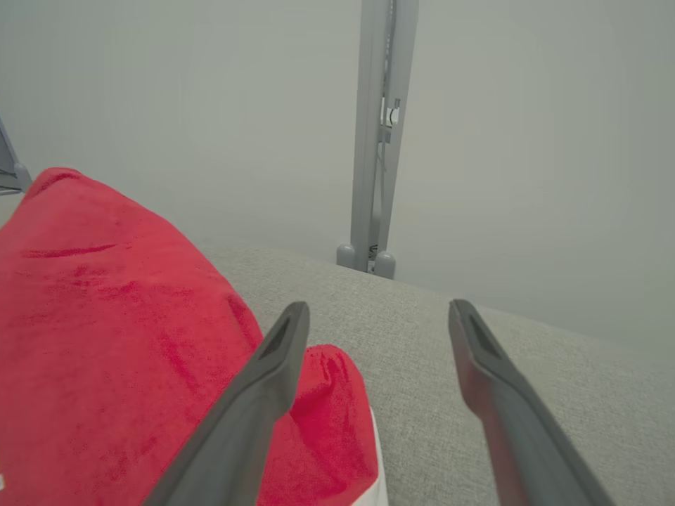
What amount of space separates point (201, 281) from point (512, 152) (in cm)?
45.5

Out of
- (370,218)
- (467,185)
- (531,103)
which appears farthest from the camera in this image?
(370,218)

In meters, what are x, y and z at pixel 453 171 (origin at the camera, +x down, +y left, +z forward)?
(-0.126, -0.177, 0.528)

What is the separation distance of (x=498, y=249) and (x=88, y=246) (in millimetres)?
526

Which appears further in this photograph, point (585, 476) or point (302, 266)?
point (302, 266)

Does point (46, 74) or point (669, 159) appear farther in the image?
point (46, 74)

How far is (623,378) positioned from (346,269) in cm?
26.5

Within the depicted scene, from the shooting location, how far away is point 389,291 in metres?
0.336

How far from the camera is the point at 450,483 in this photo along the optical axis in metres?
0.165

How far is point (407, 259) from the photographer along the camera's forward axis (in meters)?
0.634

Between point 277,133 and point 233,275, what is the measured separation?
14.51 inches

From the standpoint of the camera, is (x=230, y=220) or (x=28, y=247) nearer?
(x=28, y=247)

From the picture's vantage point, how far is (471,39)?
0.448 meters

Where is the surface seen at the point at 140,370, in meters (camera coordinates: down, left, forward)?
(0.050, 0.084, 0.153)

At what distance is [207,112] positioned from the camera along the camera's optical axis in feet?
2.189

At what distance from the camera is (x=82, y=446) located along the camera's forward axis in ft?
0.401

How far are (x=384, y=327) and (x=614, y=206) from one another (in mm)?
405

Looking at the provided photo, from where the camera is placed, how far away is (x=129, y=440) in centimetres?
12.9

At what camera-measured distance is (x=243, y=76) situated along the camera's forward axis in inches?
23.85

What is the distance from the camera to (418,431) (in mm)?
191

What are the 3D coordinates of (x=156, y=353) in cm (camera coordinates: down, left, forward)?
(4.5, 8.1, 16.1)

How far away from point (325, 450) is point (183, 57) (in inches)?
27.24

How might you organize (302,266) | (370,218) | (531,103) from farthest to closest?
(370,218) → (531,103) → (302,266)
